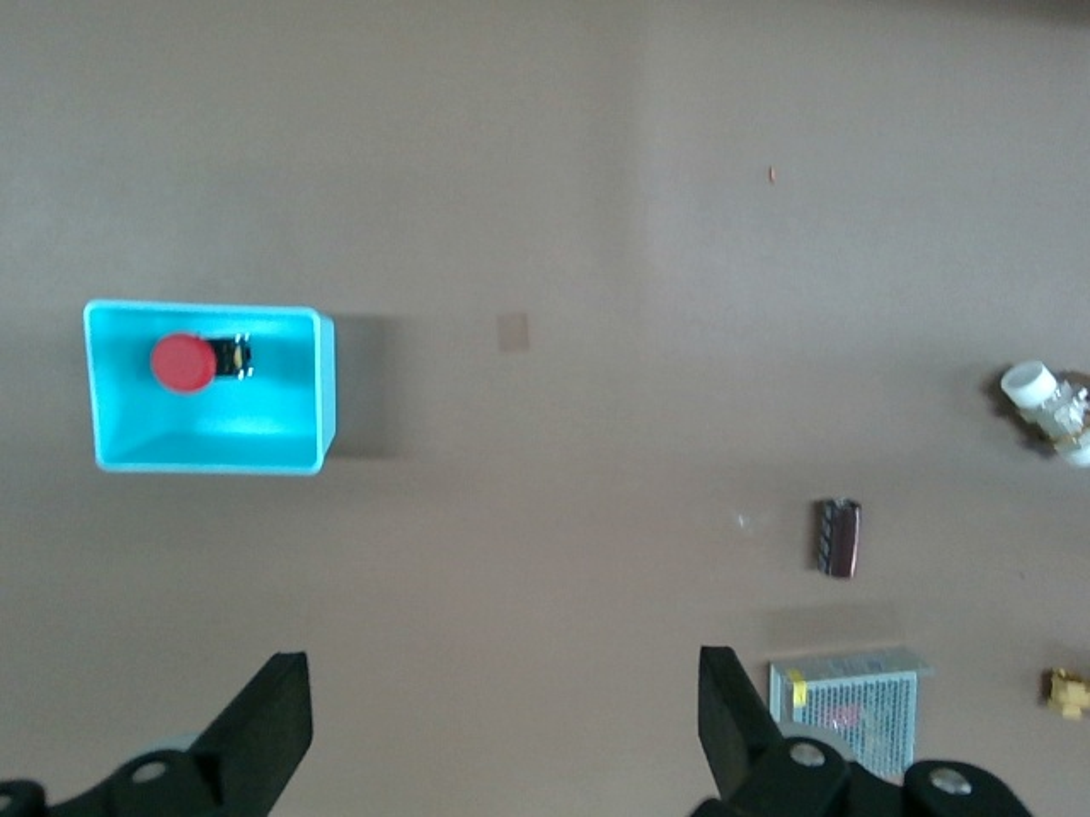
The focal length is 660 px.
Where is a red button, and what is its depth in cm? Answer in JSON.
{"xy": [183, 358], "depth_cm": 41.1}
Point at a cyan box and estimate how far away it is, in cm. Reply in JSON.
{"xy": [269, 421], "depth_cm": 50.2}
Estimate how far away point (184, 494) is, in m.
0.507
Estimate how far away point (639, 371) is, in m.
0.520
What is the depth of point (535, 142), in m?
0.483
